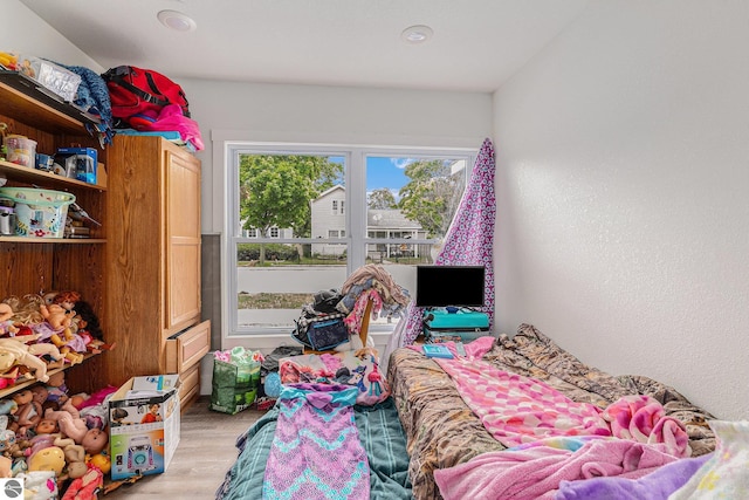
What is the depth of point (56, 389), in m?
2.227
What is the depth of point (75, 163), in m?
2.242
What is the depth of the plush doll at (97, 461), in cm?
203.1
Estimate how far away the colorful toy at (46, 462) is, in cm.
185.1
